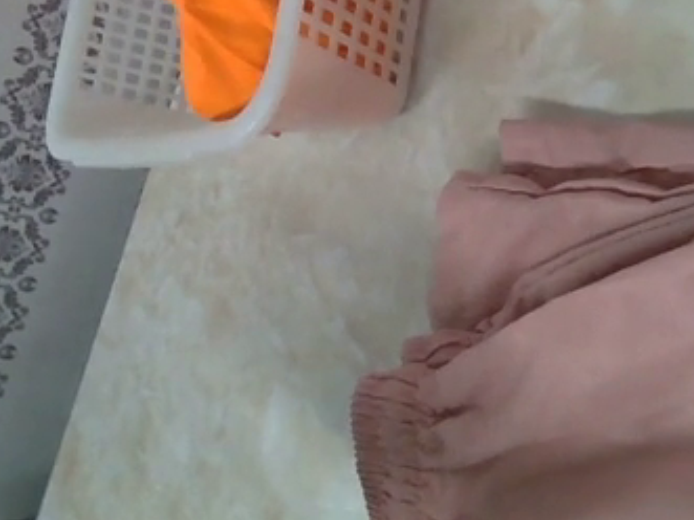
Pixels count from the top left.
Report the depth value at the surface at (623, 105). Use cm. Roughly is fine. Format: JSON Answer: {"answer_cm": 32}
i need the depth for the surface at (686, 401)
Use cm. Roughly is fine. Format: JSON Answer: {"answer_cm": 25}
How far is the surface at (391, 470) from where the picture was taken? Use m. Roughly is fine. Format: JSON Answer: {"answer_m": 0.31}
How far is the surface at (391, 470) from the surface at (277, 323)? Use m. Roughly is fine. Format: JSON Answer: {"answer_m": 0.17}
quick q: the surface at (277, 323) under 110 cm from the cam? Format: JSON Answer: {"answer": true}
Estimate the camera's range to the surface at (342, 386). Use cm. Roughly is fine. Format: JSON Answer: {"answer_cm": 42}
